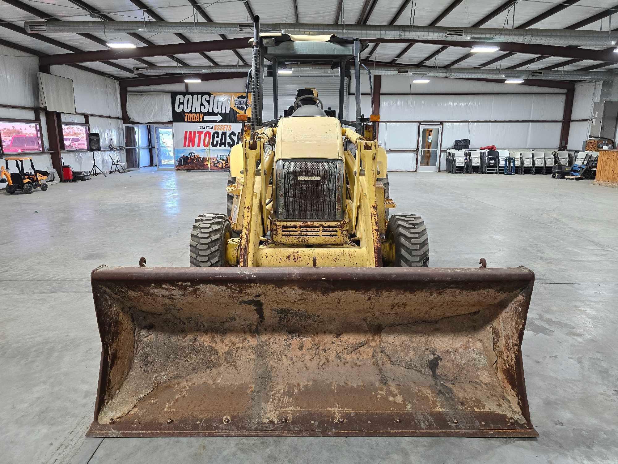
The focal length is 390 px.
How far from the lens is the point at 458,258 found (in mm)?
5578

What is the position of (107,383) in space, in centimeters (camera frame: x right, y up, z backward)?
(-115, -87, -221)

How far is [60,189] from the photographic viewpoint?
47.1ft

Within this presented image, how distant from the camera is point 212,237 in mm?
3752

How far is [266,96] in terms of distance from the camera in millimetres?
5941

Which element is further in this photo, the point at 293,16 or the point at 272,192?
the point at 293,16

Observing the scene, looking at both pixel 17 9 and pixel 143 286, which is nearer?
pixel 143 286

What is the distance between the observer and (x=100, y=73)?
2036 cm

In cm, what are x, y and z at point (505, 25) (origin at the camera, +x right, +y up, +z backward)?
(689, 723, -1353)

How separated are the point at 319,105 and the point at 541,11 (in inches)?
435

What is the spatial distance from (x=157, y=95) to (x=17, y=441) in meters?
23.3

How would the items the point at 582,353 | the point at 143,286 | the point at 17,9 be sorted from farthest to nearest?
the point at 17,9 > the point at 582,353 > the point at 143,286

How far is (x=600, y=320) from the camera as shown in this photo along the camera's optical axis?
3713 millimetres

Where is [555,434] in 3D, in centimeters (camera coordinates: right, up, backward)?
(143, -117, -223)

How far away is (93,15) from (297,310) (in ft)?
45.1

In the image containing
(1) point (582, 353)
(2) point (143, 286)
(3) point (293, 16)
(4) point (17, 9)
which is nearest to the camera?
(2) point (143, 286)

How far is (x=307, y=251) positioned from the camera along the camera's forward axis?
11.2ft

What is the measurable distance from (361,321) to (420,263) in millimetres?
1613

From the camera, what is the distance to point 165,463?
202 centimetres

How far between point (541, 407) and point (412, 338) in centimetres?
95

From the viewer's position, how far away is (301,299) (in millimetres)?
2334

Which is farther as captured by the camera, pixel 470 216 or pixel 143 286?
pixel 470 216

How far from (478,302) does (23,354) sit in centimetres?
343
